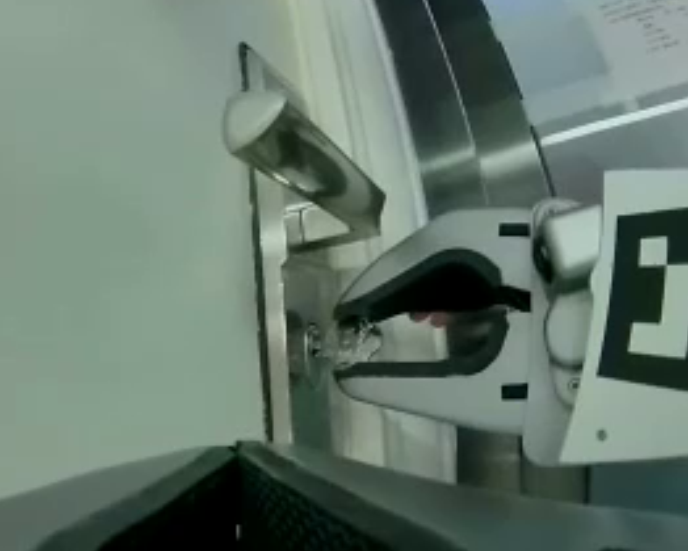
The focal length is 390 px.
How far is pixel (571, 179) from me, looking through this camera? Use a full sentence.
The camera is separated from pixel (571, 179) by 619 millimetres.
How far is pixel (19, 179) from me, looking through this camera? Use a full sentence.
The camera is separated from pixel (19, 179) by 92 millimetres.
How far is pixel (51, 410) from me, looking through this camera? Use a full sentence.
The camera is separated from pixel (51, 410) by 94 millimetres.
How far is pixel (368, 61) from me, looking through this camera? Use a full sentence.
The camera is separated from pixel (368, 61) by 363 millimetres.
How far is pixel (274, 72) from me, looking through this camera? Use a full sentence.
The camera is separated from pixel (274, 72) by 262 millimetres.
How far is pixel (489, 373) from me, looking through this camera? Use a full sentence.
The camera is separated from pixel (489, 373) by 165 millimetres.
